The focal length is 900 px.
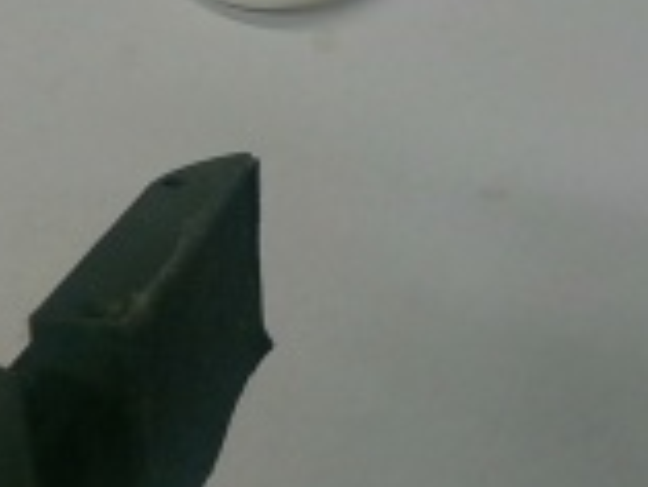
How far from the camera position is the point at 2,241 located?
0.206 m

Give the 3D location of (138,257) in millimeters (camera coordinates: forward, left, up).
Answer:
(80, 16, -1)

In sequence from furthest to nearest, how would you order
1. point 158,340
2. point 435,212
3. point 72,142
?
point 72,142, point 435,212, point 158,340

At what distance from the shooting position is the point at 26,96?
0.223 metres

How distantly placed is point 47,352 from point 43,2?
0.605 feet

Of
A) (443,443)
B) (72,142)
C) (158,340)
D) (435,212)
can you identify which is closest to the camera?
(158,340)

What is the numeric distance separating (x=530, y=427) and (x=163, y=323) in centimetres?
11.0

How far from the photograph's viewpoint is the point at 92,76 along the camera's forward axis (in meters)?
0.222

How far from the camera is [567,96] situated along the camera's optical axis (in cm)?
19.8

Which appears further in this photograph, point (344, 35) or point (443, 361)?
point (344, 35)

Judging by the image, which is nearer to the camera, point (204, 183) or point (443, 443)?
point (204, 183)

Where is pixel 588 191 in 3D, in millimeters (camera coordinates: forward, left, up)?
(187, -57, 11)

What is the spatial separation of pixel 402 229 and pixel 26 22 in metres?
0.113

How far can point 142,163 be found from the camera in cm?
20.9

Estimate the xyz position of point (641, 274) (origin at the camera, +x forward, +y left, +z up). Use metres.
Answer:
(0.178, -0.065, -0.006)

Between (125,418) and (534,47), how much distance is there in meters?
0.159

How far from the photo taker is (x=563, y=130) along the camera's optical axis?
0.195 metres

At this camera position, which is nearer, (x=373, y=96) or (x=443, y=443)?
(x=443, y=443)

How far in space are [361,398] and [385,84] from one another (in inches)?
2.90

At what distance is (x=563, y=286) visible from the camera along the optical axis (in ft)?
0.589

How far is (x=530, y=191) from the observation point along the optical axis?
0.622 feet

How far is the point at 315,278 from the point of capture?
190 millimetres
